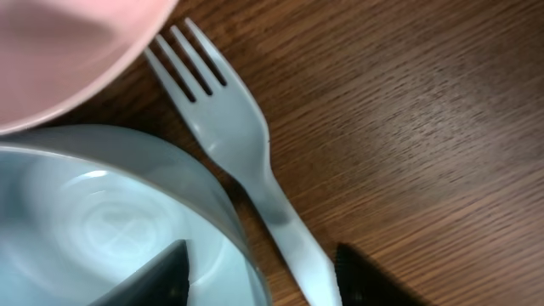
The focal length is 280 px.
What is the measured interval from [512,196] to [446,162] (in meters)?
0.048

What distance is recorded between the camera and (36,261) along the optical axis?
11.6cm

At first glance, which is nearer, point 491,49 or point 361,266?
point 361,266

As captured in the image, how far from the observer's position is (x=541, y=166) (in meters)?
0.132

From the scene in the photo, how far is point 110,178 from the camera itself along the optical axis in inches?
4.20

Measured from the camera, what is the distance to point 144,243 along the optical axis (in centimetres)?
12.2

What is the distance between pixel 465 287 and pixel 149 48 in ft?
0.688

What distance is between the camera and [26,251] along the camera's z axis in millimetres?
113

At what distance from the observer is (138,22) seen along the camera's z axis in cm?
8.8

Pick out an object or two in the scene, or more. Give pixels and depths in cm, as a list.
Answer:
- pale blue fork [229,135]: 10.8 cm

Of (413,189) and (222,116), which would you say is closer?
(222,116)

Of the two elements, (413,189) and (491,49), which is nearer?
(491,49)

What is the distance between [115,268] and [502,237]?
0.200 meters

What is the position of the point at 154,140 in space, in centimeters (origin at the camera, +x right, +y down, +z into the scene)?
(-4.2, -0.4, 10.1)

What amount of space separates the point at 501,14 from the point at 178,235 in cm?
15.5

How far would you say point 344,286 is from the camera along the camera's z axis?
8.1cm

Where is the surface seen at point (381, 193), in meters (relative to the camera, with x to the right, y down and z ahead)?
(0.052, 0.019, 0.128)

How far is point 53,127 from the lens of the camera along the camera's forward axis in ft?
0.310
